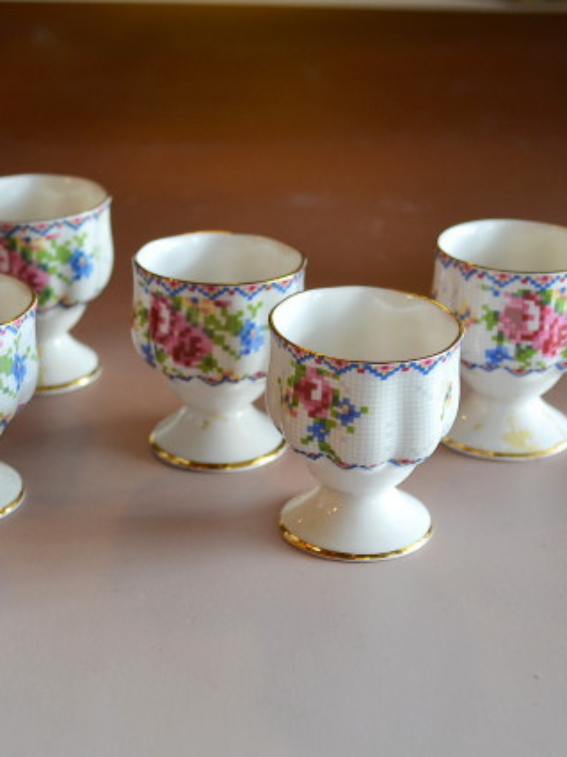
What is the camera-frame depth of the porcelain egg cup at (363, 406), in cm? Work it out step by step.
Opposite edges: (363, 285), (363, 560)
True size across the line of sight ≈ 7.6 cm
Apparent size = 560 - 285 = 275 px
Focal length ≈ 1610 px
Depth = focal length * true size / apparent size = 1610 * 7.6 / 275 = 44.5 cm
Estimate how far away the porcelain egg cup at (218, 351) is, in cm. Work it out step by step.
Opposite edges: (218, 231), (218, 471)
True size across the line of sight ≈ 7.4 cm
Apparent size = 471 - 231 = 240 px
Depth = focal length * true size / apparent size = 1610 * 7.4 / 240 = 49.6 cm
